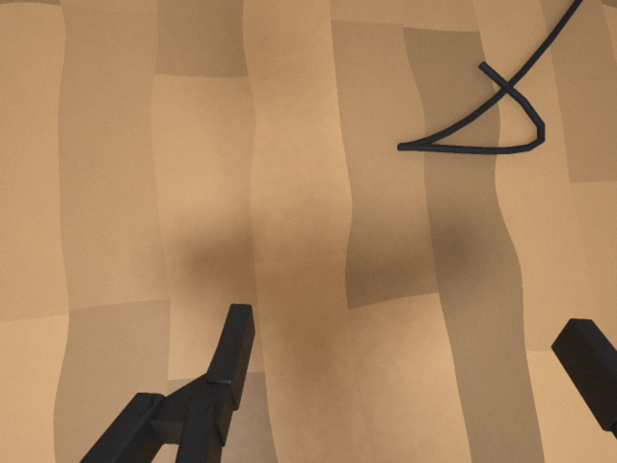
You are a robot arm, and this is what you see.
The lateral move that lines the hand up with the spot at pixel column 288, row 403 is 1.8 inches to the left.
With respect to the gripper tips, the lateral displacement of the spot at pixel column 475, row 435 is 2.6 inches to the right.
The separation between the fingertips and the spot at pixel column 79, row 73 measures 8.9 inches.
